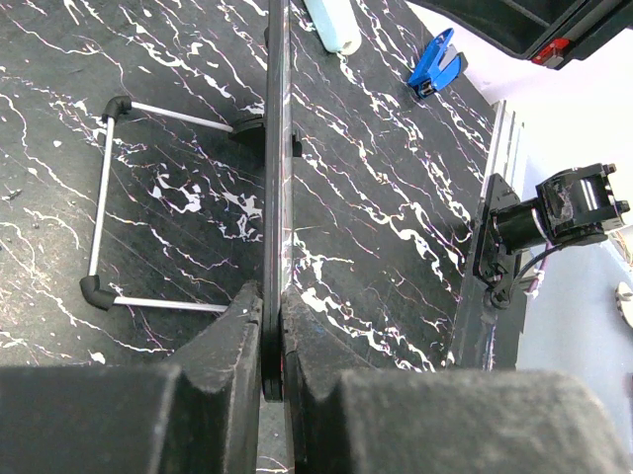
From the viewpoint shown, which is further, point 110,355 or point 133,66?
point 133,66

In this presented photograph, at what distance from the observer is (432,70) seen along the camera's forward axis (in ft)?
1.945

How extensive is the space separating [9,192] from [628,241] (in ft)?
3.836

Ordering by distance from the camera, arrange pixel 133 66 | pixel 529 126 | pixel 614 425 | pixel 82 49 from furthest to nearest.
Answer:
1. pixel 529 126
2. pixel 614 425
3. pixel 133 66
4. pixel 82 49

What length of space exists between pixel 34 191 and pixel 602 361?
840 mm

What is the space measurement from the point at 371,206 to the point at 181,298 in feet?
0.793

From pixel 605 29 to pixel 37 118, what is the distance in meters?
0.333

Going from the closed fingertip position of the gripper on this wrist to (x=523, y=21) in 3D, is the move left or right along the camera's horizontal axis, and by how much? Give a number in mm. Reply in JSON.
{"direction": "right", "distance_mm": 126}

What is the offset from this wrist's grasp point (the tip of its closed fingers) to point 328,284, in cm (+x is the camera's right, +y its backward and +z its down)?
(2.7, -24.6, 2.5)

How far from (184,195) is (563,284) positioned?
649 mm

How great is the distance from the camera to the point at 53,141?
272 mm

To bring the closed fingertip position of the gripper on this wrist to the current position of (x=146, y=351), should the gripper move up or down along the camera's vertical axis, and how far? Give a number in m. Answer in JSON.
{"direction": "down", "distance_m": 0.057}

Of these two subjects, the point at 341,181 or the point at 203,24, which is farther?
the point at 341,181

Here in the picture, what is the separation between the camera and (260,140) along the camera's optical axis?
0.380m

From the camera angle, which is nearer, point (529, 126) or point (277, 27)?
point (277, 27)

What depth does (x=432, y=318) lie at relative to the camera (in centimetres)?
47.8

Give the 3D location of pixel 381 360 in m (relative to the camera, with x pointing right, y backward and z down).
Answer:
(0.060, -0.408, 0.117)

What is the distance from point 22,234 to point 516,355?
0.559m

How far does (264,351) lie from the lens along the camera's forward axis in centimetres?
11.0

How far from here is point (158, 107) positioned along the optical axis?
33.3cm

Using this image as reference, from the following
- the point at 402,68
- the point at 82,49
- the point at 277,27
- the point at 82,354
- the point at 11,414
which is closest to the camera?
the point at 11,414

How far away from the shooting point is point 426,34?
67.9 centimetres

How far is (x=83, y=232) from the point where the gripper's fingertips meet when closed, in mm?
184

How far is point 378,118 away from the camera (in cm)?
52.7

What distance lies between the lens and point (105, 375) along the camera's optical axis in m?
0.031

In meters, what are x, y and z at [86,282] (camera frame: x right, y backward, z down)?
(-0.146, -0.259, 0.029)

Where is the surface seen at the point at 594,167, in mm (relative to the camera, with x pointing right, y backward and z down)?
(316, -514, -79)
